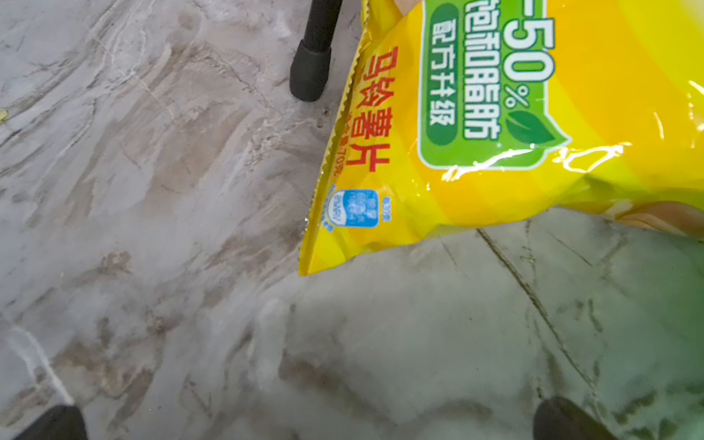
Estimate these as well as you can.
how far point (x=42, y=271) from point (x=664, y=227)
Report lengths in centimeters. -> Point (x=42, y=271) and point (x=664, y=227) sit about 23.4 cm from each other.
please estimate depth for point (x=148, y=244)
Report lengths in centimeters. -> Measured from the camera, point (x=148, y=244) is 18.2 cm away.
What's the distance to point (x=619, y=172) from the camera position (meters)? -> The camera is separated from point (x=619, y=172) by 0.123 m.
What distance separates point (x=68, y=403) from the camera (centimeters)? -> From the lens, point (x=68, y=403) is about 15.5 cm away.
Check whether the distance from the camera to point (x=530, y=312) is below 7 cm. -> no
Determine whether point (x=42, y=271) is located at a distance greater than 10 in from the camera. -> no
